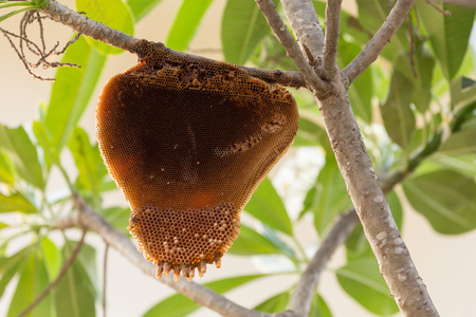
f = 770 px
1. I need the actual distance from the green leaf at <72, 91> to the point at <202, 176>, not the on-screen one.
360 mm
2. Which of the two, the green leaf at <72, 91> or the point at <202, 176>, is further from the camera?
the green leaf at <72, 91>
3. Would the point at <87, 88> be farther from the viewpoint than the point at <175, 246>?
yes
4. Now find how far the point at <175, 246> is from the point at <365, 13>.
354 mm
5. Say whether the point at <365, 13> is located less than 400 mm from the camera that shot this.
no
